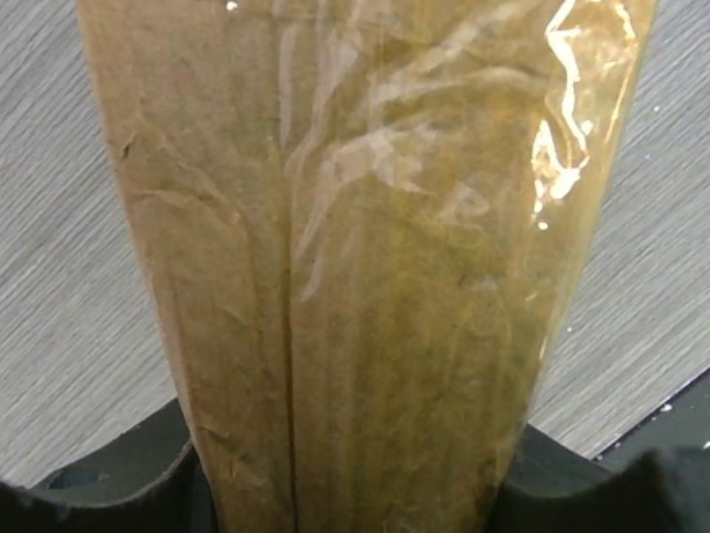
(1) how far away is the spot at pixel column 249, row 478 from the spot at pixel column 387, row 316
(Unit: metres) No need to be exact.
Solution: 0.03 metres.
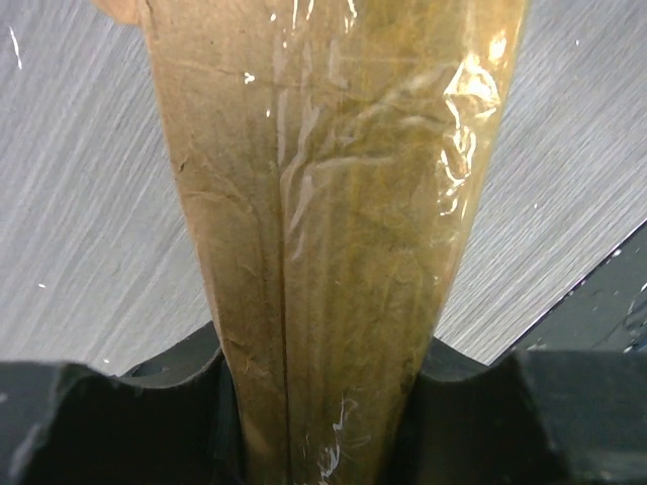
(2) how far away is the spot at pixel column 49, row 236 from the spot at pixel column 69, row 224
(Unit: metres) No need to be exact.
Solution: 0.02 metres.
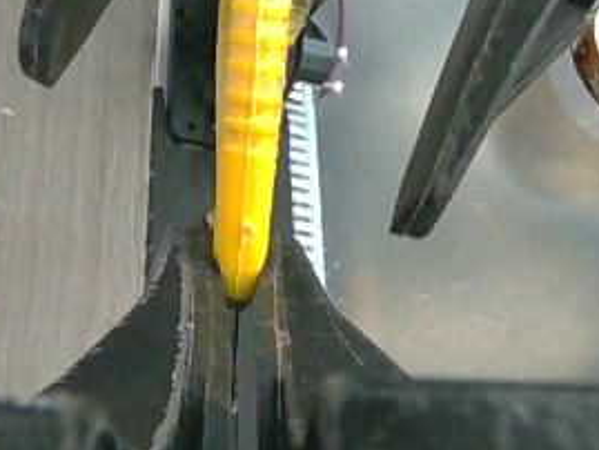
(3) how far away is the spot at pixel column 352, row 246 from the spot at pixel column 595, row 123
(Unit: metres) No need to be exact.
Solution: 0.28 metres.
